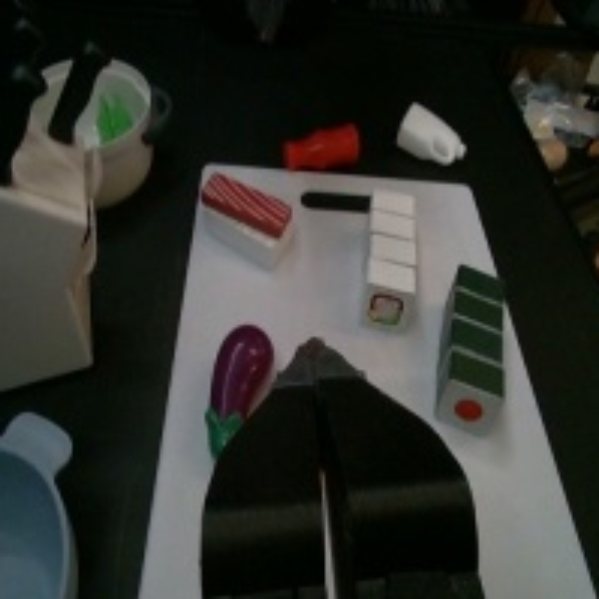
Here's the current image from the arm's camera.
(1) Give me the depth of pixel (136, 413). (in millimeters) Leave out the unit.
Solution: 337
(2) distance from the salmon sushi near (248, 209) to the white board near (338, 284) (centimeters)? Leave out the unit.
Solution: 9.3
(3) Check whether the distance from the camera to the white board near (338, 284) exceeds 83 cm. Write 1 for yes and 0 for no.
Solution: 0
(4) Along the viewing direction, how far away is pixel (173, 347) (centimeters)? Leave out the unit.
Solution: 36.8
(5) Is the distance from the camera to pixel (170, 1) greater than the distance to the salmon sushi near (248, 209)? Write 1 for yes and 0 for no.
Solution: 1
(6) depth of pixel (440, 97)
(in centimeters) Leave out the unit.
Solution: 60.6
